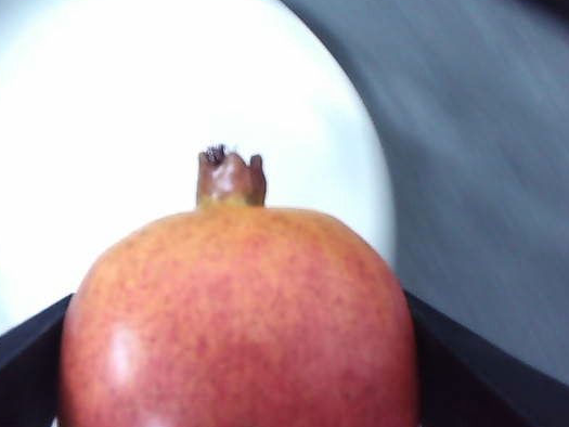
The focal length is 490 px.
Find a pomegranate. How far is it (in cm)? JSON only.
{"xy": [242, 326], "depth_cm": 8.3}
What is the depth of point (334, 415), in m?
0.08
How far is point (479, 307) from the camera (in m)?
0.19
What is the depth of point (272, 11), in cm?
19.8
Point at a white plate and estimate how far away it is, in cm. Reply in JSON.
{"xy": [126, 59], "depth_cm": 22.9}
